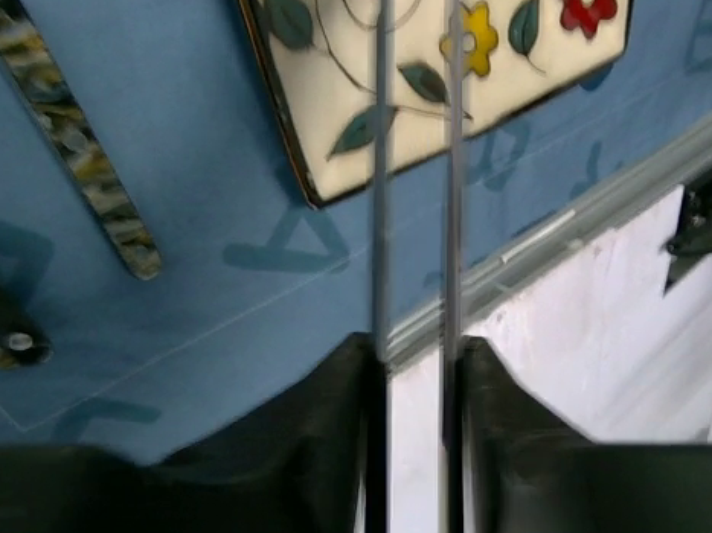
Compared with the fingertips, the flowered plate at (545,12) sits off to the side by 2.2 inches right.
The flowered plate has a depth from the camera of 11.6 inches.
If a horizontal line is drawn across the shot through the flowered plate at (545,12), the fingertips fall below it.
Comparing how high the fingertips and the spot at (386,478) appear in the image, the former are higher.
